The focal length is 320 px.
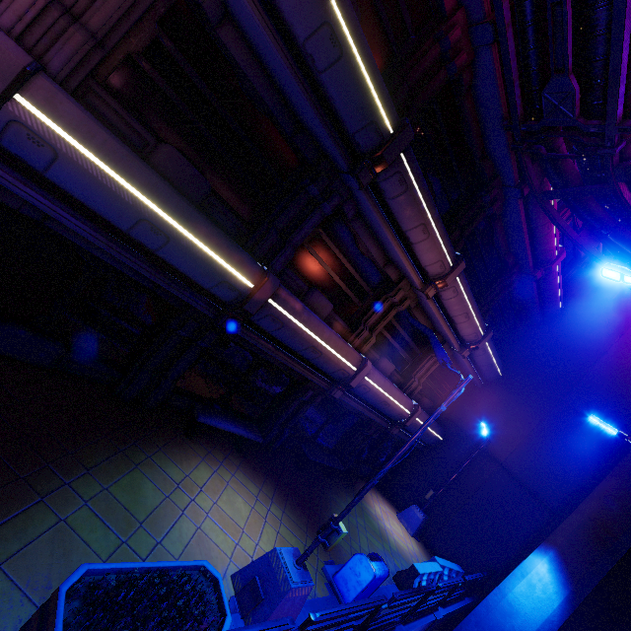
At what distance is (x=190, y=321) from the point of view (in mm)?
7590

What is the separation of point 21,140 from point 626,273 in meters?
8.92

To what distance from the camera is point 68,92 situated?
194 inches

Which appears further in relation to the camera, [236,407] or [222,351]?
[236,407]

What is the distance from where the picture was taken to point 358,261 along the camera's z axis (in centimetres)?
1008

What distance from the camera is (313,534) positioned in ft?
29.6

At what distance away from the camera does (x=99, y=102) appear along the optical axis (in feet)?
17.5

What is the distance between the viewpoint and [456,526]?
1520 centimetres

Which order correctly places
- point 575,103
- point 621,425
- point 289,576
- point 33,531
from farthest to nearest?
point 621,425 → point 575,103 → point 289,576 → point 33,531

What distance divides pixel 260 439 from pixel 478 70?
1199 centimetres

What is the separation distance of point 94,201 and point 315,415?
1026 cm

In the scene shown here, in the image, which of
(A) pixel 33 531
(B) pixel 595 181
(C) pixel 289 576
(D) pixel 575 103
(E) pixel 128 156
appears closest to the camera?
(A) pixel 33 531

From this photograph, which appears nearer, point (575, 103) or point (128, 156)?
point (128, 156)

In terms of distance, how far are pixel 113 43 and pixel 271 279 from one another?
4706mm

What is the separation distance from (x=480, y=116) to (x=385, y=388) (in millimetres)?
9390

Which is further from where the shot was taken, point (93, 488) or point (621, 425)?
point (621, 425)

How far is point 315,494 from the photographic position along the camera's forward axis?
11125 mm

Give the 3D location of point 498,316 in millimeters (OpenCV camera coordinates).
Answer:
(9565, 77, 16500)

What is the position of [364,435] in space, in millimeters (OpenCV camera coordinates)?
(2235, 5485, 14445)

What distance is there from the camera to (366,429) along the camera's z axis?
14.2 metres

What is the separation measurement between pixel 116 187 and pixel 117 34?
2403 mm

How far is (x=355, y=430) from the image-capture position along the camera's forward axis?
14.5 meters

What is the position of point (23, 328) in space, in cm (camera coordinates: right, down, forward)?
(-586, 27, 632)
